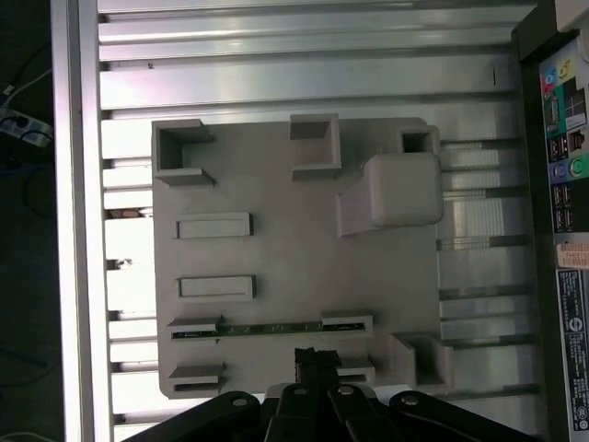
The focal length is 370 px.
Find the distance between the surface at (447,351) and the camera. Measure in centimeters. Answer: 24.3 centimeters.
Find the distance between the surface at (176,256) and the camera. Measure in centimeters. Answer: 27.7 centimeters.
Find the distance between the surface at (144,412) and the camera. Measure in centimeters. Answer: 28.2 centimeters.
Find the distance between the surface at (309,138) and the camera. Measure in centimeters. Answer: 28.1 centimeters.
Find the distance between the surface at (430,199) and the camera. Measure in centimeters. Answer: 14.4 centimeters.
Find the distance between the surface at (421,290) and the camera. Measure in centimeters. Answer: 28.3 centimeters.
